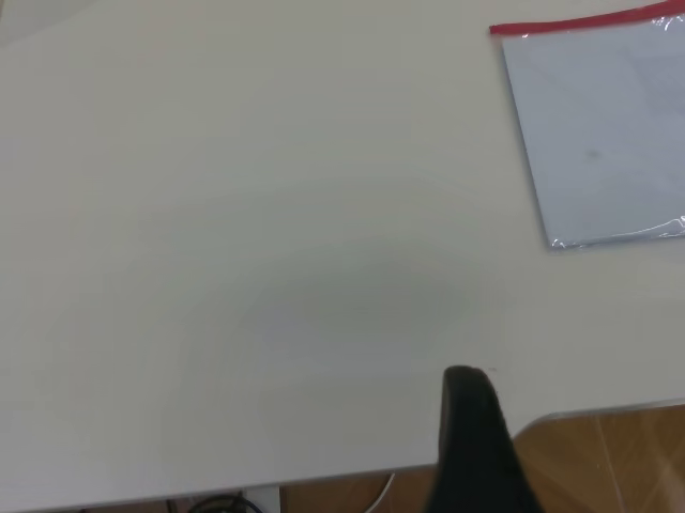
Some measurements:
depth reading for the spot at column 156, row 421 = 47.6 cm
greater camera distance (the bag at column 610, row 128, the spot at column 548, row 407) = The bag at column 610, row 128
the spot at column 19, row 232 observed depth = 54.9 cm
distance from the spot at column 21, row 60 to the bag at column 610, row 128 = 54.1 cm
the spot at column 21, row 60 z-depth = 62.9 cm
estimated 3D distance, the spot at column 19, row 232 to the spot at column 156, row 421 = 20.7 cm
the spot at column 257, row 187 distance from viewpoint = 55.4 cm
